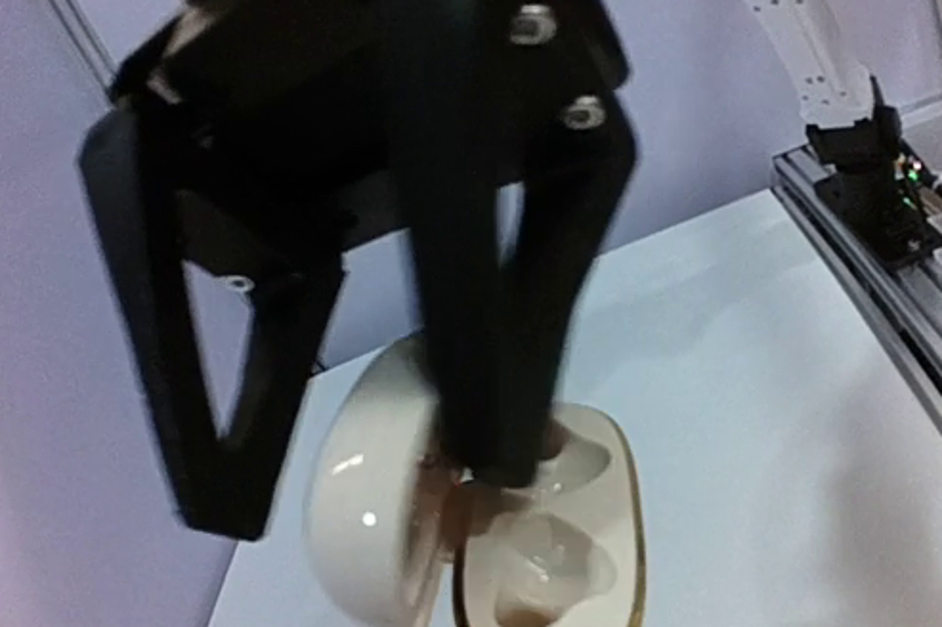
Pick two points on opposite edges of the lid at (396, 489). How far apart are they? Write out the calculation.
Actual span ≈ 1.7 cm
Edges: (314, 481), (446, 494)
Span in pixels = √((446 − 314)² + (494 − 481)²) = 133 px
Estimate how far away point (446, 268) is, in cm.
7.4
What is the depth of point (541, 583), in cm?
6.7
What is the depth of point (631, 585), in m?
0.067
